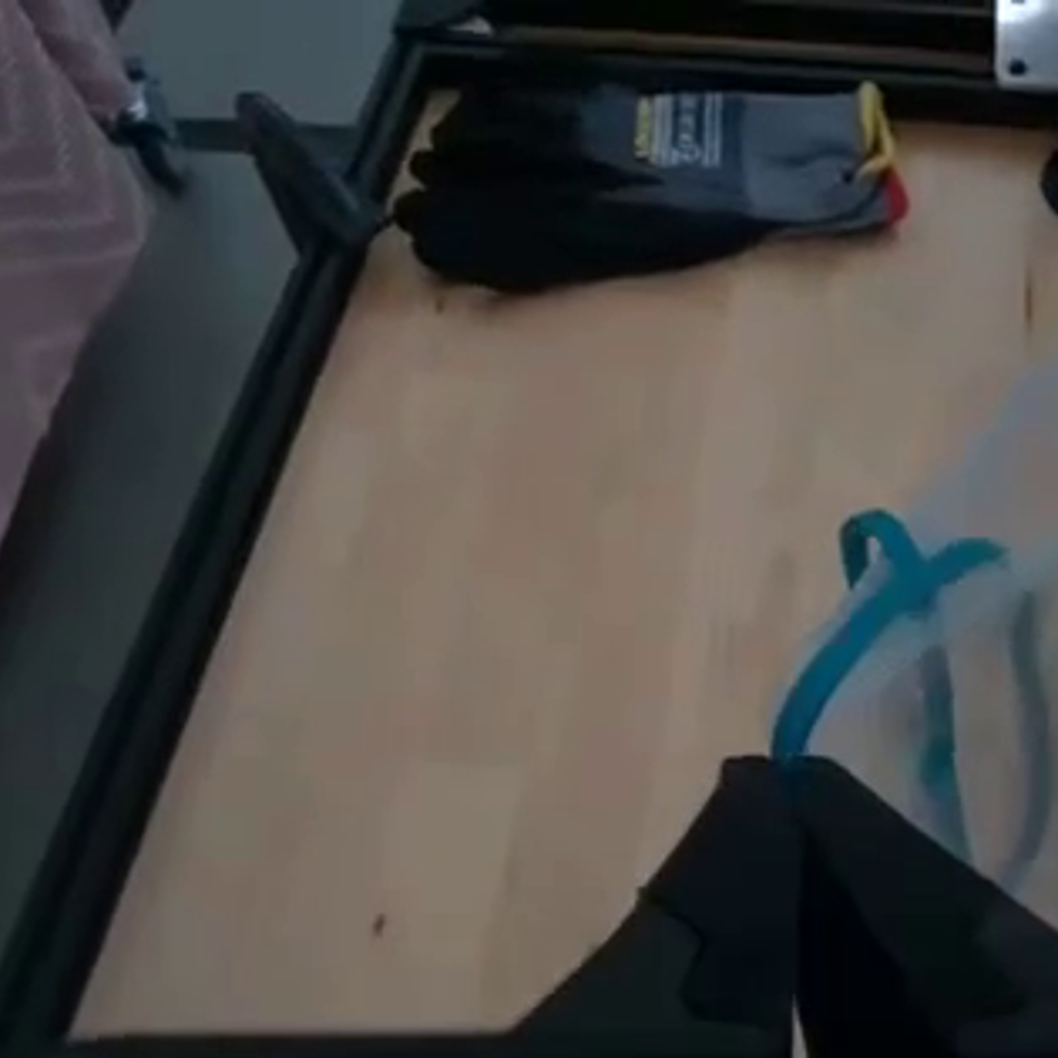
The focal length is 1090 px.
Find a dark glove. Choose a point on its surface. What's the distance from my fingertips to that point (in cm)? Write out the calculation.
Where the fingertips would meet: at (795, 804), depth ~ 11.0 cm
Dark glove: at (596, 183), depth ~ 48.8 cm
Ahead = object depth - fingertip depth = 48.8 - 11.0 = 37.8 cm
Right of the fingertips ~ -5.5 cm
Down from the fingertips ~ -21.3 cm
Total distance = sqrt(ahead**2 + right**2 + down**2) = sqrt(37.8**2 + (-5.5)**2 + (-21.3)**2) = 43.7 cm
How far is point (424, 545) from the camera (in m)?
0.424
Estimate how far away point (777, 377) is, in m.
0.458
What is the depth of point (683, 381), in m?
0.458
